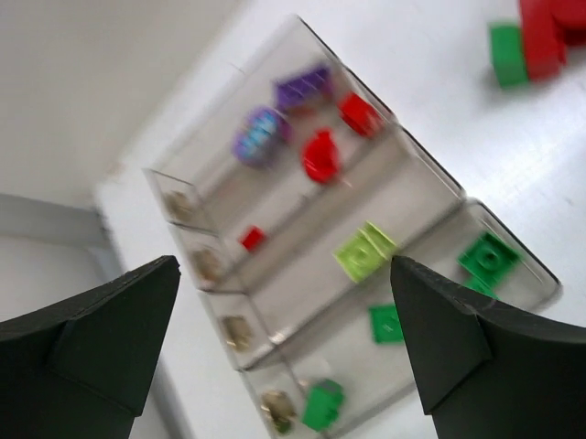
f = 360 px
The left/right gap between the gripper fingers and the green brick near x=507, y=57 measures 6.3 in right.
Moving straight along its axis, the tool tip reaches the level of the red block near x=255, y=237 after 5.7 in.
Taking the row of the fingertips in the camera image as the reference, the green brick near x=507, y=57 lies above it.
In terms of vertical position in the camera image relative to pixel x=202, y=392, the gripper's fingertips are further up.
